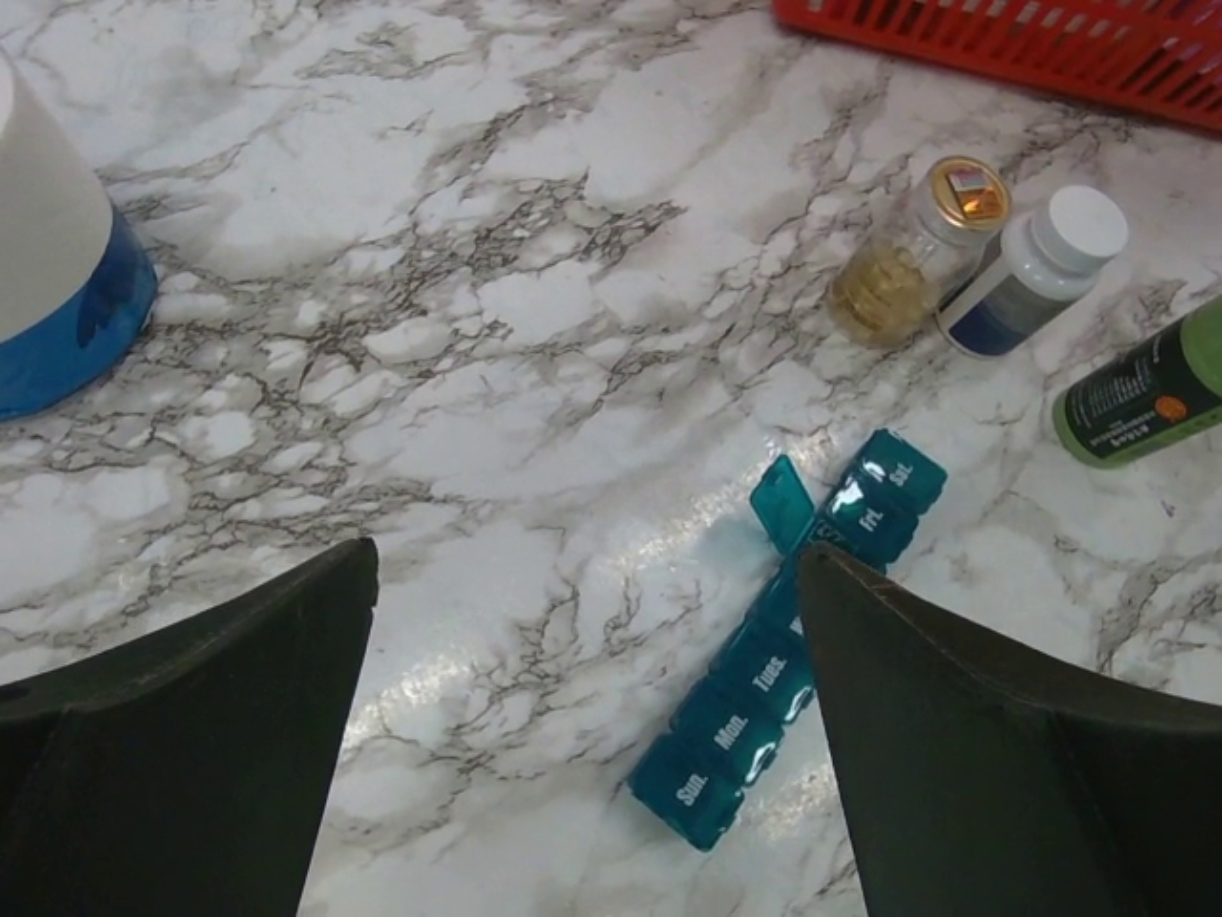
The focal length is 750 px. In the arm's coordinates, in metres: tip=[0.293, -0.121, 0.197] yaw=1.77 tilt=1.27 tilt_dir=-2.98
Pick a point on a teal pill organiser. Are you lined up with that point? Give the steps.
Teal pill organiser: at (694, 774)
Spot straight below the gripper: (538, 675)
Error right in the picture ≈ 0.060 m
Error up in the picture ≈ -0.039 m
Picture right, in the arm's axes = (cos(yaw), sin(yaw)) = (cos(1.77), sin(1.77)) = (-0.198, 0.980)
Picture up, in the arm's axes = (-sin(yaw), cos(yaw)) = (-0.980, -0.198)
Move = error right · picture right + error up · picture up = 0.060 · (-0.198, 0.980) + (-0.039) · (-0.980, -0.198) = (0.026, 0.067) m
New position = tip + move = (0.293, -0.121) + (0.026, 0.067) = (0.319, -0.054) m
Length of the move = √(0.026² + 0.067²) = 0.072 m
Lined up (within 0.02 m)? 0.072 ≥ 0.02, so no
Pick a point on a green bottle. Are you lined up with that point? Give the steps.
Green bottle: at (1156, 396)
Spot straight below the gripper: (538, 675)
Error right in the picture ≈ 0.271 m
Error up in the picture ≈ 0.120 m
Picture right, in the arm's axes = (cos(yaw), sin(yaw)) = (cos(1.77), sin(1.77)) = (-0.198, 0.980)
Picture up, in the arm's axes = (-sin(yaw), cos(yaw)) = (-0.980, -0.198)
Move = error right · picture right + error up · picture up = 0.271 · (-0.198, 0.980) + 0.120 · (-0.980, -0.198) = (-0.171, 0.242) m
New position = tip + move = (0.293, -0.121) + (-0.171, 0.242) = (0.122, 0.121) m
Length of the move = √((-0.171)² + 0.242²) = 0.296 m
Lined up (within 0.02 m)? 0.296 ≥ 0.02, so no
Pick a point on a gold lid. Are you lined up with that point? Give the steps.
Gold lid: at (969, 191)
Spot straight below the gripper: (538, 675)
Error right in the picture ≈ 0.168 m
Error up in the picture ≈ 0.189 m
Picture right, in the arm's axes = (cos(yaw), sin(yaw)) = (cos(1.77), sin(1.77)) = (-0.198, 0.980)
Picture up, in the arm's axes = (-sin(yaw), cos(yaw)) = (-0.980, -0.198)
Move = error right · picture right + error up · picture up = 0.168 · (-0.198, 0.980) + 0.189 · (-0.980, -0.198) = (-0.218, 0.127) m
New position = tip + move = (0.293, -0.121) + (-0.218, 0.127) = (0.075, 0.006) m
Length of the move = √((-0.218)² + 0.127²) = 0.252 m
Lined up (within 0.02 m)? 0.252 ≥ 0.02, so no
